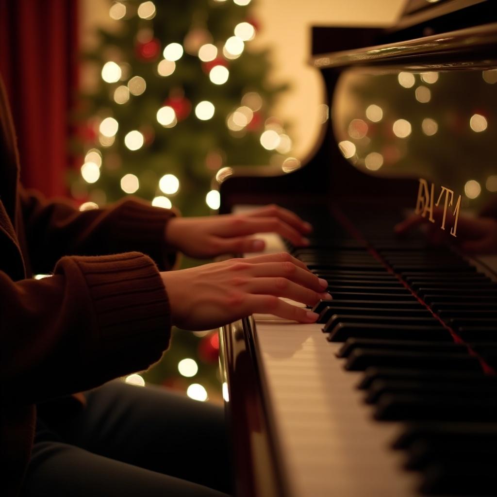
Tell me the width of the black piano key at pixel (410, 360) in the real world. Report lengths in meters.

It measures about 0.01 m.

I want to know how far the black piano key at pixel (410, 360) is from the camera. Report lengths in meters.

I'd say 0.70 m.

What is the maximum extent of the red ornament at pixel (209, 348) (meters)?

Probably 0.06 m.

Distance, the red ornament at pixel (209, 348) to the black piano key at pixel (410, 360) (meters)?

1.23 m or so.

